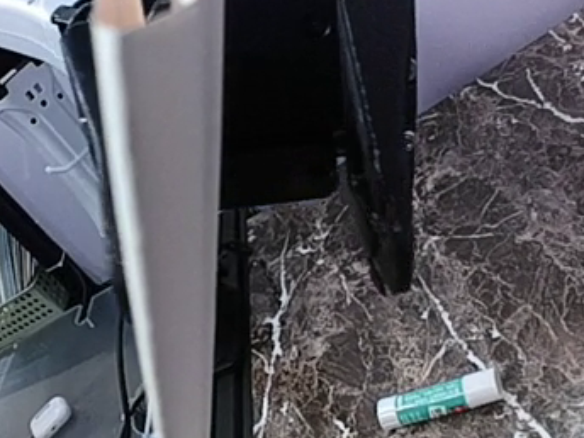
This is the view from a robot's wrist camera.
Operator: I need the depth offset of pixel column 455, row 343 relative to pixel column 321, row 112, please.
Robot: 267 millimetres
Operator: distance from camera to pixel column 296, row 61?
Robot: 160 millimetres
Operator: In three-dimensional space, how far apart are pixel column 471, row 267 and pixel column 321, row 112?
Robot: 355 millimetres
Operator: How far apart, point to point, are pixel column 489, row 308 and pixel column 296, row 61?
Robot: 343 millimetres
Operator: Please tell me the depth of pixel column 489, row 308 as seen from the camera.
Robot: 443 millimetres
